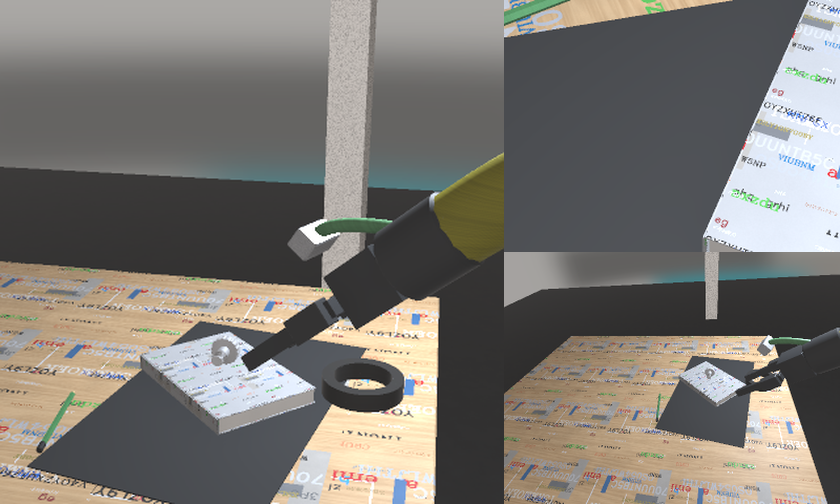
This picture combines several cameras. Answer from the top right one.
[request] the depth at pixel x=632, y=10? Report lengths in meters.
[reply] 0.379 m
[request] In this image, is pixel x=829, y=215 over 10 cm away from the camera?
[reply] yes
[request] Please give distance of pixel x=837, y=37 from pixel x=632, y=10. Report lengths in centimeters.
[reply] 13.1 cm
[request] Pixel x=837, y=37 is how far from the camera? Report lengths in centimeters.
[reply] 32.6 cm
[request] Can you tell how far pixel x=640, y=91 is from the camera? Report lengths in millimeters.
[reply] 336 mm
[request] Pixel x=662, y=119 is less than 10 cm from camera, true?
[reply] no
